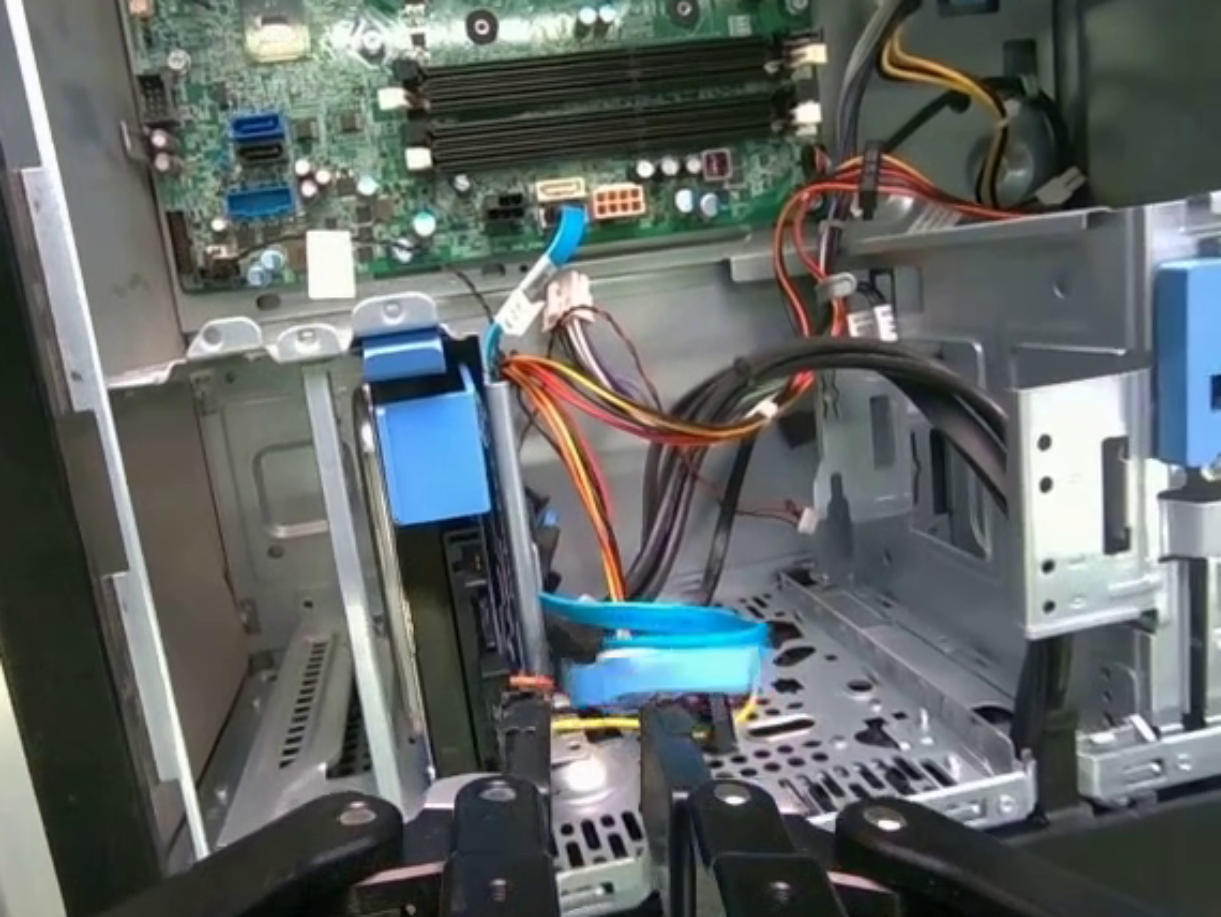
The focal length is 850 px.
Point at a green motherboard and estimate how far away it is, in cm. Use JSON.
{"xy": [403, 80], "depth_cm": 29.2}
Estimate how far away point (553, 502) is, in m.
0.350
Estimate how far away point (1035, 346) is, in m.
0.235
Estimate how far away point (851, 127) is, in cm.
32.4
